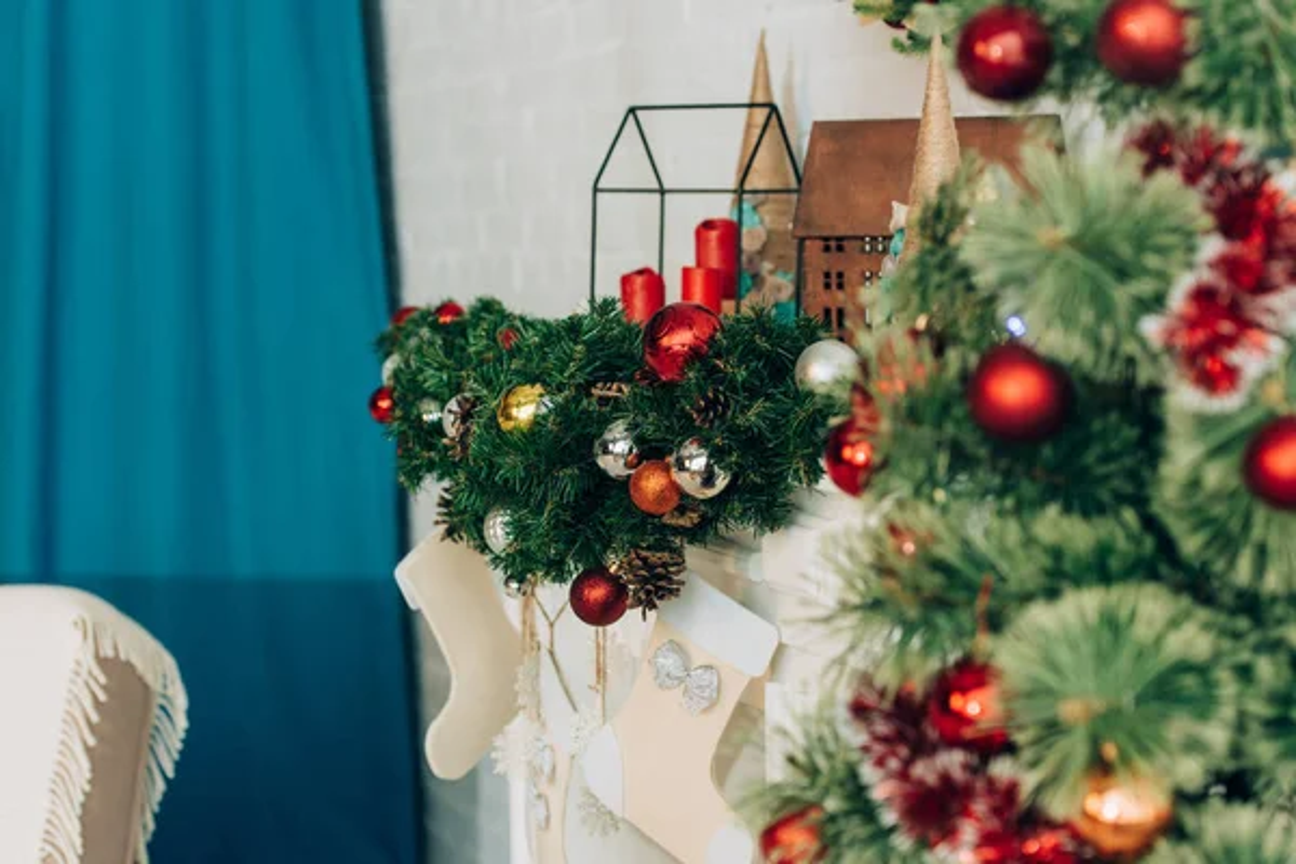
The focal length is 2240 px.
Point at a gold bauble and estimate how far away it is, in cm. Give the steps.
Location: (1122, 815)
Edge pixels: (1072, 821), (1171, 811)
Size in the image = sqrt((1171 - 1072)^2 + (821 - 811)^2) = 100 px
Real size: about 8.4 cm
Distance from the camera = focal length * real size / size in the image = 2240 * 8.4 / 100 = 188.2 cm
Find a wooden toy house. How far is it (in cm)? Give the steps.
Location: (867, 204)
Edge pixels: (800, 284), (966, 117)
Size in the image = sqrt((966 - 800)^2 + (284 - 117)^2) = 235 px
Real size: about 34.1 cm
Distance from the camera = focal length * real size / size in the image = 2240 * 34.1 / 235 = 325.0 cm
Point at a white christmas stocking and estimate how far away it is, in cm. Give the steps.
Location: (463, 651)
Edge pixels: (450, 543), (476, 763)
Size in the image = sqrt((476 - 450)^2 + (763 - 543)^2) = 222 px
Real size: about 38.9 cm
Distance from the camera = focal length * real size / size in the image = 2240 * 38.9 / 222 = 392.5 cm
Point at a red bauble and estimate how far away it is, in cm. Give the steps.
Location: (1018, 394)
Edge pixels: (977, 368), (1061, 422)
Size in the image = sqrt((1061 - 977)^2 + (422 - 368)^2) = 100 px
Real size: about 8.6 cm
Distance from the camera = focal length * real size / size in the image = 2240 * 8.6 / 100 = 192.6 cm
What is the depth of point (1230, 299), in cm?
188.8
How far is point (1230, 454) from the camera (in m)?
1.86
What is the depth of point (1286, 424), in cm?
182.2
